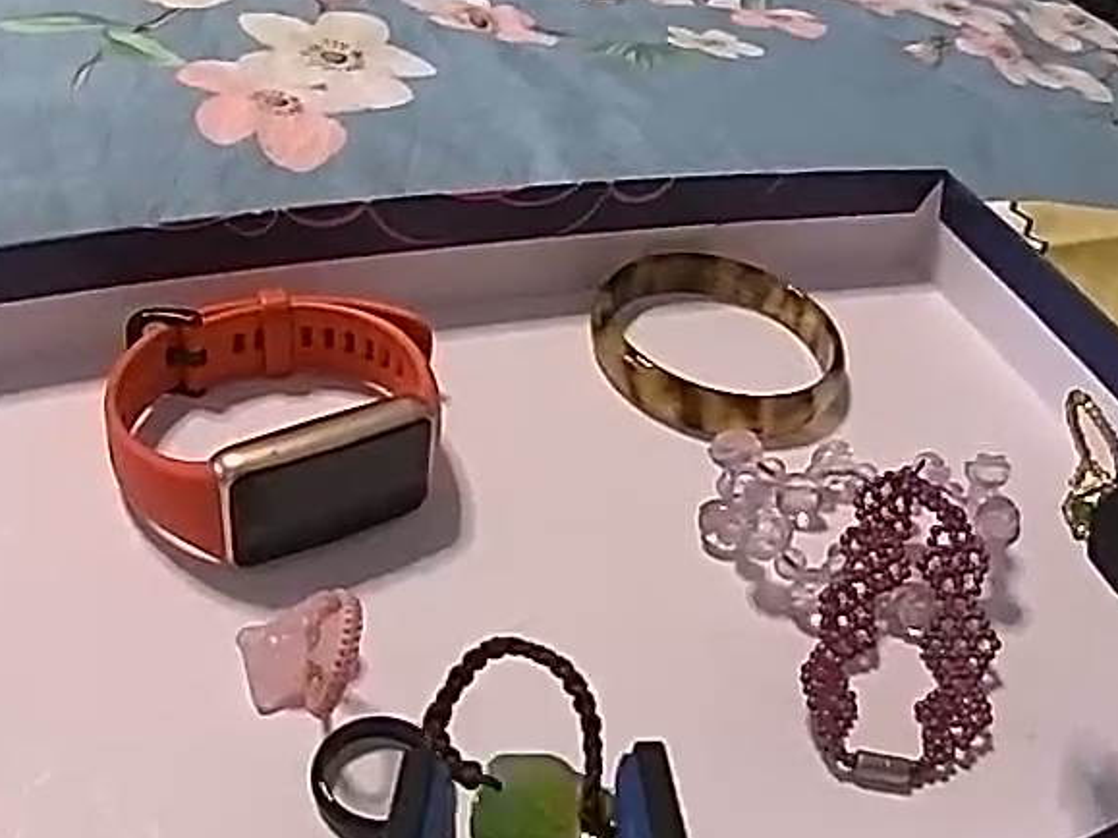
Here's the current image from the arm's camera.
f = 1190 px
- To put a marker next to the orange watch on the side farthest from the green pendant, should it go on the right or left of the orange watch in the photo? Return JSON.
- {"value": "left"}
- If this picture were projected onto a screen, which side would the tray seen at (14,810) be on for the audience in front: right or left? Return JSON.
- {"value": "left"}
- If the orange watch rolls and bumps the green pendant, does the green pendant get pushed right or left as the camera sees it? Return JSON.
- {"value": "right"}
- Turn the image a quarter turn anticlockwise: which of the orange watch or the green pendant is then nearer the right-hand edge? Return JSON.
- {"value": "the green pendant"}
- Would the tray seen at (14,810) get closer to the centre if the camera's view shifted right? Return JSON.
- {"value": "no"}
